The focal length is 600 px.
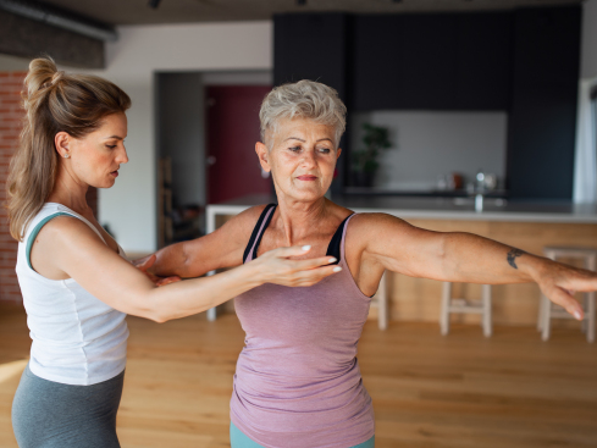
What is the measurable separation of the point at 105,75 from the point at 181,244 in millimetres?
7042

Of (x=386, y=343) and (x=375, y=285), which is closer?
(x=375, y=285)

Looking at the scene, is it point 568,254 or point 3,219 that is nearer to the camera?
point 568,254

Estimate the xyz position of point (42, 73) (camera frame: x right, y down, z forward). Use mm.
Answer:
(-574, -336, 1329)

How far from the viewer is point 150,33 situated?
7.86m

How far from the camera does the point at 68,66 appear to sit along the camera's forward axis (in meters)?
7.65

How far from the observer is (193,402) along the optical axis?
340cm

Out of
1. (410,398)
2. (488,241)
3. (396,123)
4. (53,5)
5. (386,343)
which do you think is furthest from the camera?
(396,123)

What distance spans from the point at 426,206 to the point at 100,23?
4.99 m

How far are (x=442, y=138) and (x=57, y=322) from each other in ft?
23.1

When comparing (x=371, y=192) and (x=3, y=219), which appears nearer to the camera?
(x=3, y=219)

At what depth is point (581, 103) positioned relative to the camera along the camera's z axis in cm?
661

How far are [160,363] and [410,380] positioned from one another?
1673mm

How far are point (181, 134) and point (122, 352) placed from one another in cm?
847

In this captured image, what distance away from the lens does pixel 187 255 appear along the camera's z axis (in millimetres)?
1598

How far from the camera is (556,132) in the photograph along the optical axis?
669 centimetres

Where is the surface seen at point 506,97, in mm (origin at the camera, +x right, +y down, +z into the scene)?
(2385, -1459, 6866)

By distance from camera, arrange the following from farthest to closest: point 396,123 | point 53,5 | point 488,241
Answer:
point 396,123 → point 53,5 → point 488,241

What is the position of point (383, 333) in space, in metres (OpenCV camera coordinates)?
(0.68, 0.88, 4.77)

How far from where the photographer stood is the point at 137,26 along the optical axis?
786 cm

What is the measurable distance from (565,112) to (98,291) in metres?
6.58

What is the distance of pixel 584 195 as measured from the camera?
682 cm

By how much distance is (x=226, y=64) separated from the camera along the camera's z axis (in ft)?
25.2
